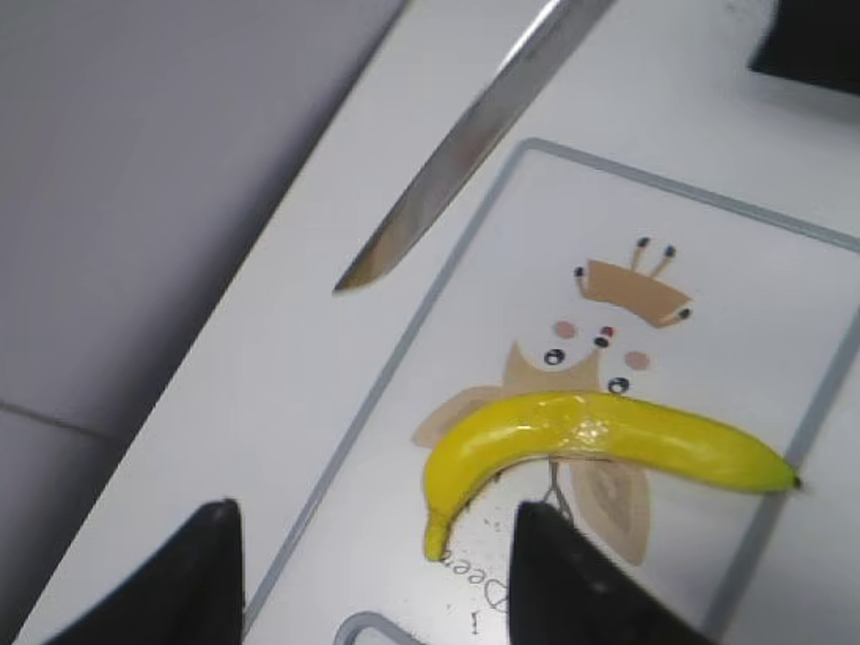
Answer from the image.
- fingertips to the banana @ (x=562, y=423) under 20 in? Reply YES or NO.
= YES
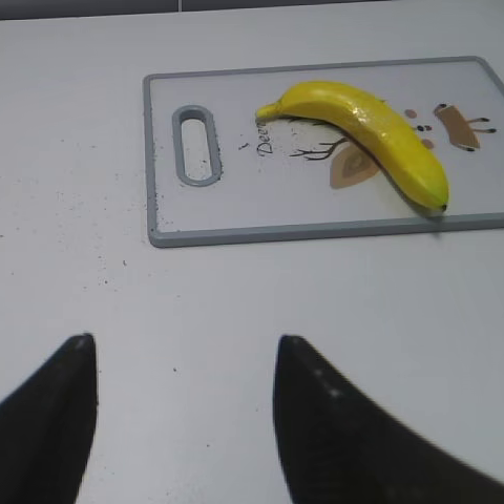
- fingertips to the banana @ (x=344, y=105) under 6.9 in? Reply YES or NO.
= NO
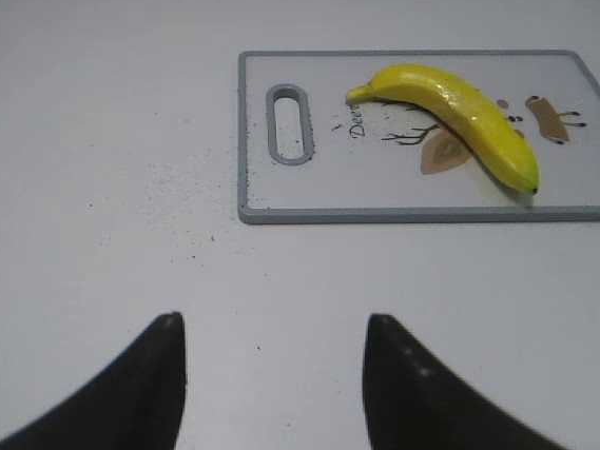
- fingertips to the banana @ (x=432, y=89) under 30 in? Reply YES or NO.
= YES
